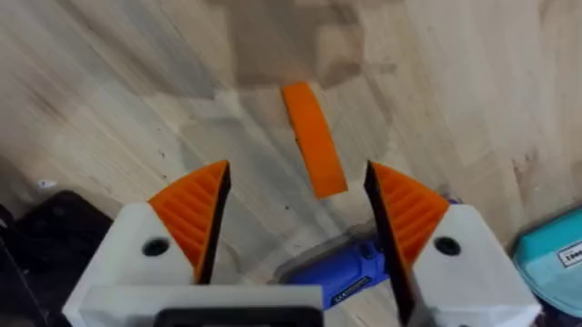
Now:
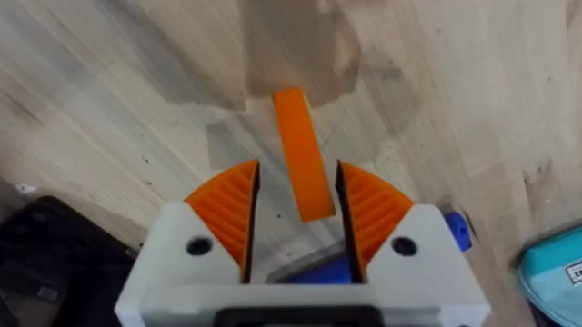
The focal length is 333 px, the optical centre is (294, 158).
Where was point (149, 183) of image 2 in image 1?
[164, 177]
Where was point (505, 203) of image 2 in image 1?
[497, 192]
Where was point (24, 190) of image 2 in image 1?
[44, 185]
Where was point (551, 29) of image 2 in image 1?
[530, 25]
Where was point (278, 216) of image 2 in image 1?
[286, 208]
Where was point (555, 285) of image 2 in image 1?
[548, 270]
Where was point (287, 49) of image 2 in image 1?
[294, 46]
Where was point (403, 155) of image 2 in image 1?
[401, 146]
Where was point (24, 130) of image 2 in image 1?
[48, 126]
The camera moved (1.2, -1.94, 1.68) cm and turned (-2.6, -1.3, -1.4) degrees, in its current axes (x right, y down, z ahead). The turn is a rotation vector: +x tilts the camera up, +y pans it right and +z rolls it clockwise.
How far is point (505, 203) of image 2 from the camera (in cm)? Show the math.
Same point in image 1: (497, 192)
Lens distortion: small
With the camera's turn undone = (497, 192) rotated by (2.6, 1.3, 1.4) degrees = (506, 182)
Shift in y = 182 - 203 = -21 px
Pixels from centre = 182 - 158 = 24 px
Depth = (focal length × move down - pixels from centre × move ahead) / shift = (333 × (-1.94) - 24 × 1.68) / (-21) = (-646.02 - 40.32) / (-21) = -686.34 / (-21) = 32.7 cm
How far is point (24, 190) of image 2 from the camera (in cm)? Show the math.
Same point in image 1: (44, 185)
Lens distortion: small
With the camera's turn undone = (44, 185) rotated by (2.6, 1.3, 1.4) degrees = (56, 164)
Shift in x = 56 - 24 = 32 px
Pixels from centre = 56 - 294 = -238 px
Depth = (focal length × move right - pixels from centre × move ahead) / shift = (333 × 1.2 - (-238) × 1.68) / 32 = (399.6 - (-399.84)) / 32 = 799.44 / 32 = 25.0 cm
